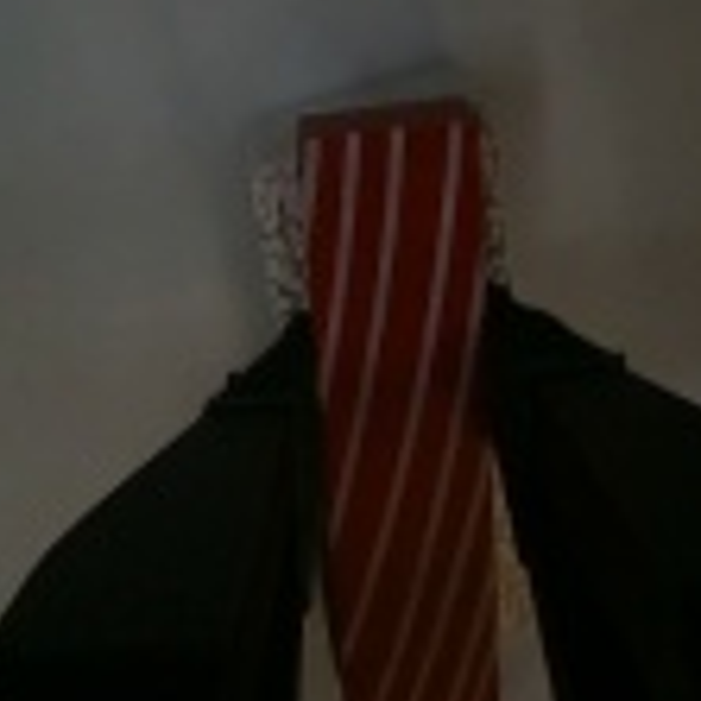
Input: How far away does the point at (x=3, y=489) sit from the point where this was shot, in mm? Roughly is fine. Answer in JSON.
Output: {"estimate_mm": 157}
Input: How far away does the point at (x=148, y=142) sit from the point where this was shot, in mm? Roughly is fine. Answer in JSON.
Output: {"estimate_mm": 140}
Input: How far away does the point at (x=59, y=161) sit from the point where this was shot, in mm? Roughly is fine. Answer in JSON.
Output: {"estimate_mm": 137}
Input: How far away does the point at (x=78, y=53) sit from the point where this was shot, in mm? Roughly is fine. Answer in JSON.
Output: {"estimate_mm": 135}
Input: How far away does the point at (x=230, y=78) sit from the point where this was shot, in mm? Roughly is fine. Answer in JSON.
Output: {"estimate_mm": 139}
